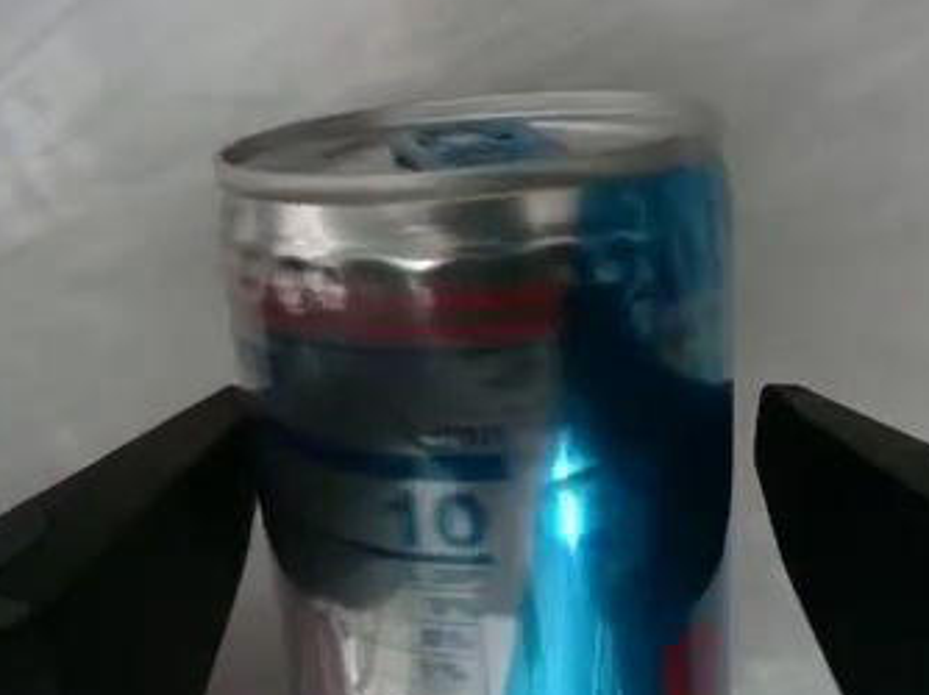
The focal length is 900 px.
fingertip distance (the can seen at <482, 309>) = 37 mm
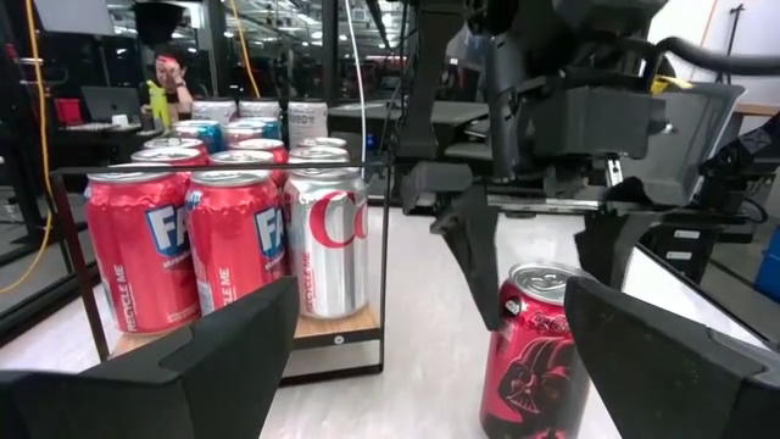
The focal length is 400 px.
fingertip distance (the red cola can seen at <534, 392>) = 167 mm
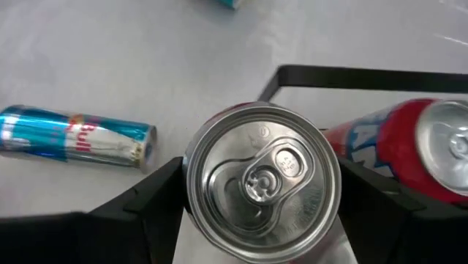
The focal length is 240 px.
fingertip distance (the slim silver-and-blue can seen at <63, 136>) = 197 mm
